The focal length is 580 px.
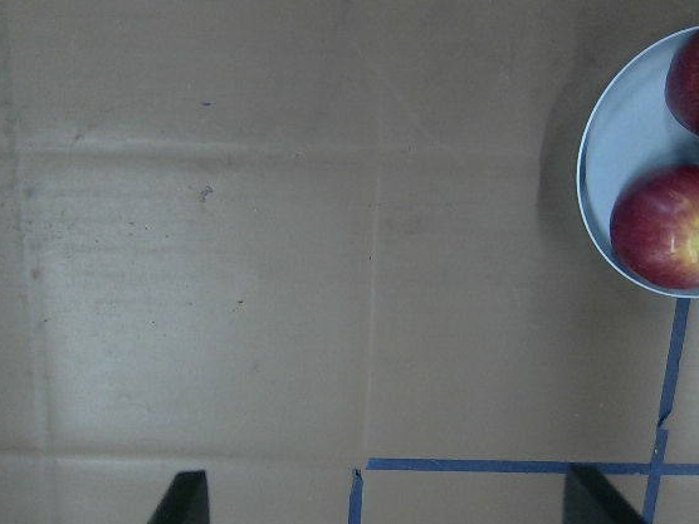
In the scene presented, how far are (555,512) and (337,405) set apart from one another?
19.9 cm

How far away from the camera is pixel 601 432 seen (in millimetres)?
454

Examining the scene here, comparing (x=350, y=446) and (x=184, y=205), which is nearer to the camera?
(x=184, y=205)

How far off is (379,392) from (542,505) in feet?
0.542

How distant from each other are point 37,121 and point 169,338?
176 mm

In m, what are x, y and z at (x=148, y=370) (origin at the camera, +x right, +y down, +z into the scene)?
(-0.150, 0.081, 0.434)

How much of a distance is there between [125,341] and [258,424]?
0.387 ft

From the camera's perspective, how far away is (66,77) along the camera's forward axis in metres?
0.391

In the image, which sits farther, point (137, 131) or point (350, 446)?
point (350, 446)

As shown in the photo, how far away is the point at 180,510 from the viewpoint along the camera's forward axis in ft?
0.404

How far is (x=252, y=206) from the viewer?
1.353 ft

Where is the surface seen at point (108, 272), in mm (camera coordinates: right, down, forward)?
(-174, 7, 418)

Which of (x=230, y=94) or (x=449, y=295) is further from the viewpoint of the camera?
(x=449, y=295)

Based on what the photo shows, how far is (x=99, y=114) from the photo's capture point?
1.302ft

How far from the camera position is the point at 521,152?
41.0cm

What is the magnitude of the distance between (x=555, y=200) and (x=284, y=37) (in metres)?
0.220

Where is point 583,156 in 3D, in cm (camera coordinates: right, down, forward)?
(16.2, -7.3, 40.3)

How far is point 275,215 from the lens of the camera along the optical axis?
41.4 centimetres

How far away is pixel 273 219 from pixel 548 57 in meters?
0.220

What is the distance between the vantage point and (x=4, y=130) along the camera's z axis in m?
0.397

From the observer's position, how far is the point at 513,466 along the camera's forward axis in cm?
45.8
